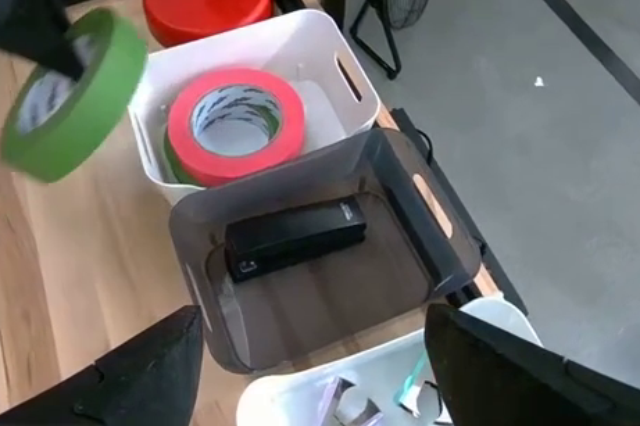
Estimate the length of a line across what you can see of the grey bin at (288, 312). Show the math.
Actual size ≈ 14.9 cm
Edge pixels: (293, 160), (354, 331)
Apparent size = √((354 - 293)² + (331 - 160)²) = 182 px
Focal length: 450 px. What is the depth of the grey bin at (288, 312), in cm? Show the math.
Depth = focal length × actual size / apparent size = 450 × 14.9 / 182 = 36.8 cm
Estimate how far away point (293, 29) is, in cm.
41.6
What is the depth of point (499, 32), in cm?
169.2
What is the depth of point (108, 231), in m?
0.417
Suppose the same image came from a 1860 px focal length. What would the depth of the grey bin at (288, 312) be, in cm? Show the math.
Depth = focal length × actual size / apparent size = 1860 × 14.9 / 182 = 152.3 cm
